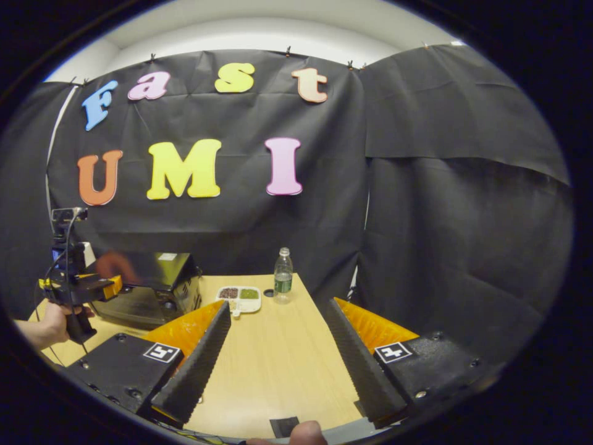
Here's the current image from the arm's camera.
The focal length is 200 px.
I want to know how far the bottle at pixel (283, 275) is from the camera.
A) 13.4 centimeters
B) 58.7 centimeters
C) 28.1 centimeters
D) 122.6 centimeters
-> B
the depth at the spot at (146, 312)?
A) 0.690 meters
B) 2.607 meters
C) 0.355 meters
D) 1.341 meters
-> C
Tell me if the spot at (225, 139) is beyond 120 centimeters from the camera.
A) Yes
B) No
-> B
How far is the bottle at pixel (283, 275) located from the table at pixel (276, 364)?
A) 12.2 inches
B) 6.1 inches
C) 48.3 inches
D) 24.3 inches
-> A
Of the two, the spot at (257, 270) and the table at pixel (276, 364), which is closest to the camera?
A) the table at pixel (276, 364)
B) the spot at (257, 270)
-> A
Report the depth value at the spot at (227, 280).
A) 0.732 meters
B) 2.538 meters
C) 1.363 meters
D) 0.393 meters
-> A
